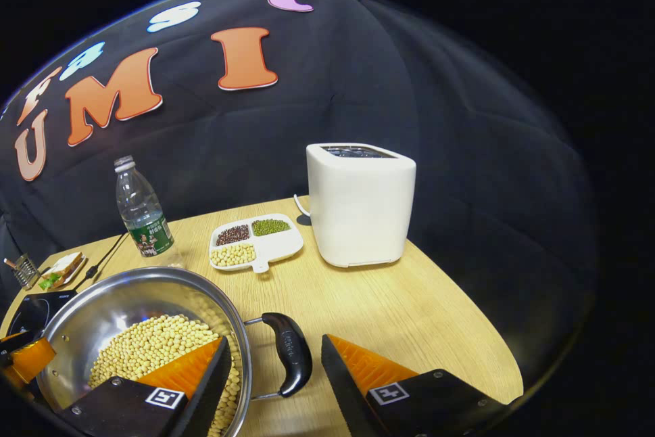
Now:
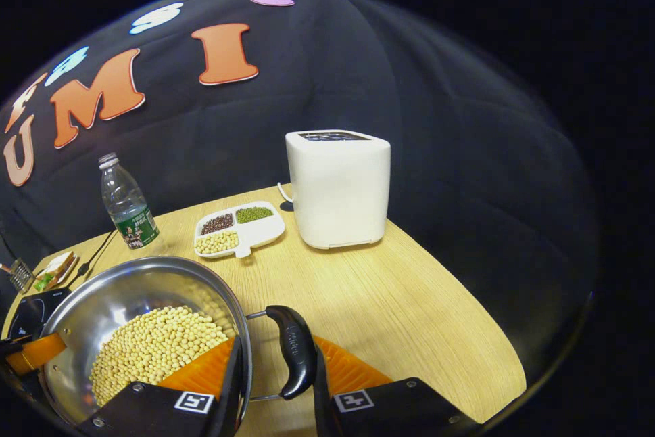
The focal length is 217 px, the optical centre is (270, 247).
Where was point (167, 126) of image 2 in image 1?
[185, 131]
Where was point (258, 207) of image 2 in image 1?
[275, 219]
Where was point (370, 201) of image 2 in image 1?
[391, 221]
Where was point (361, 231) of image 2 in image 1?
[381, 250]
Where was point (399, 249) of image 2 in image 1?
[416, 270]
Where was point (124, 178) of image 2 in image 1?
[140, 183]
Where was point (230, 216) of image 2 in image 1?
[246, 228]
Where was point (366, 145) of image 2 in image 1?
[391, 163]
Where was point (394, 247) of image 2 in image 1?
[412, 267]
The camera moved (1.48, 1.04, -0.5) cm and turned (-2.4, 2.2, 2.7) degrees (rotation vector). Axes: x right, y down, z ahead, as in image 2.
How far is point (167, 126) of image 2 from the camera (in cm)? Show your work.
In image 1: (185, 131)
Lens distortion: too large to triangulate
Estimated depth ≈ 46.1 cm
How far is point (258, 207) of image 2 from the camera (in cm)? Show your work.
In image 1: (275, 219)
Lens distortion: small
With the camera's turn undone = (275, 219) rotated by (2.4, -2.2, -2.7) degrees = (265, 210)
Shift in x = 265 - 258 = 7 px, too small to triangulate
Estimated depth ≈ 42.4 cm
